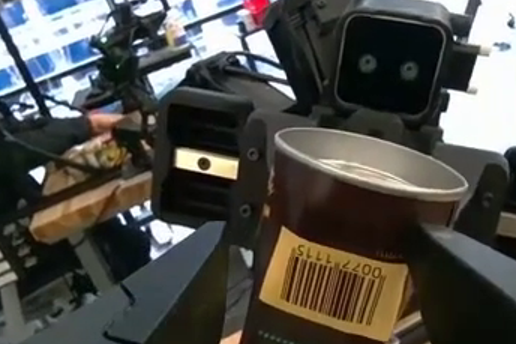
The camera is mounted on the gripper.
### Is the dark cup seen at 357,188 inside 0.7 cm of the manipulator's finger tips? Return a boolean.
False

